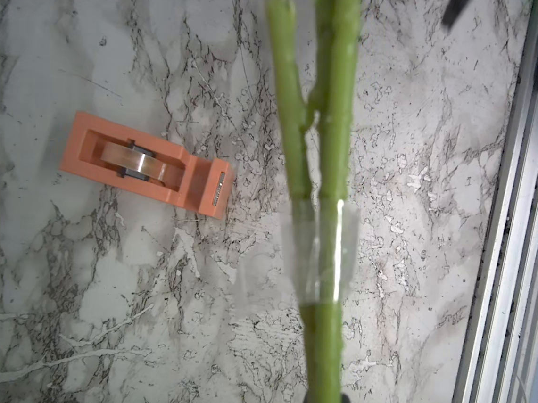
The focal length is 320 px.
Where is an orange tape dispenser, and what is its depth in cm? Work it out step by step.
Pixel: (113, 155)
Edge pixels: (140, 194), (158, 138)
Apparent size = sqrt((158 - 140)^2 + (194 - 138)^2) = 59 px
True size ≈ 4.2 cm
Depth = focal length * true size / apparent size = 320 * 4.2 / 59 = 22.8 cm
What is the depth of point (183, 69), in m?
0.293
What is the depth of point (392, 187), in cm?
33.5
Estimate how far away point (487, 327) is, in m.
0.358
